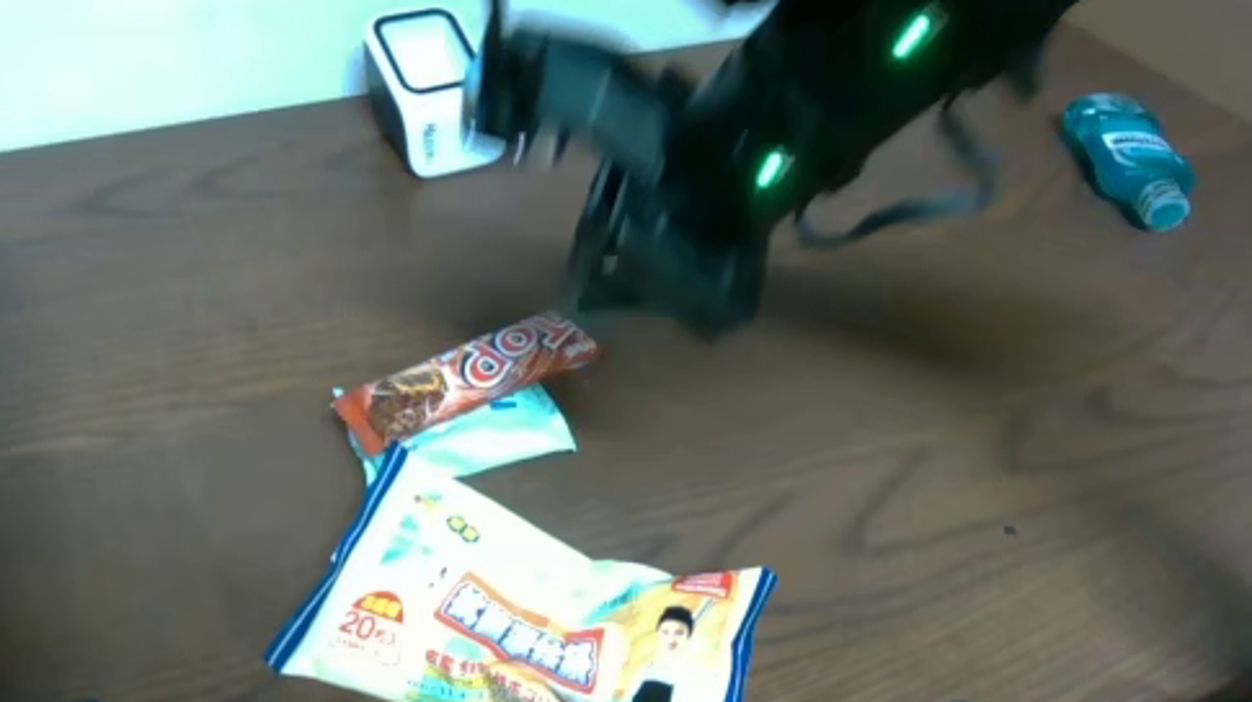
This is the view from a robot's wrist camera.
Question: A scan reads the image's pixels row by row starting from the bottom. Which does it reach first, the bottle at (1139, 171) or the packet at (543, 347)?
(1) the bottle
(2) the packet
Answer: 2

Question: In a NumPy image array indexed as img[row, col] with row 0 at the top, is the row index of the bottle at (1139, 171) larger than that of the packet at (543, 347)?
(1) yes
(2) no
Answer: 2

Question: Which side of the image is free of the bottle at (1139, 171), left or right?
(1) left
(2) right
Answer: 1

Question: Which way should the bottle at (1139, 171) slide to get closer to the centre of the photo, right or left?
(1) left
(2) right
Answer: 1

